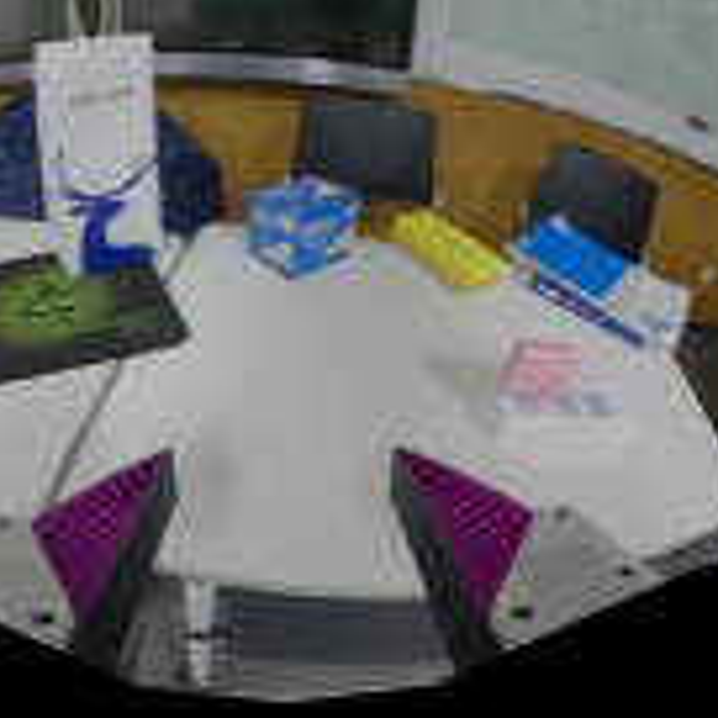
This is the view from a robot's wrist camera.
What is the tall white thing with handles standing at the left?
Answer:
A paper bag
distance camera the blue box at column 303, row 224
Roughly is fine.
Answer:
roughly 20 in
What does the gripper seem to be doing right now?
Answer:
Hovering open over the table, holding nothing
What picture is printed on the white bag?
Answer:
It has a blue deer with large antlers on it.
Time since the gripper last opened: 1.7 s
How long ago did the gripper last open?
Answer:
1.7 seconds ago
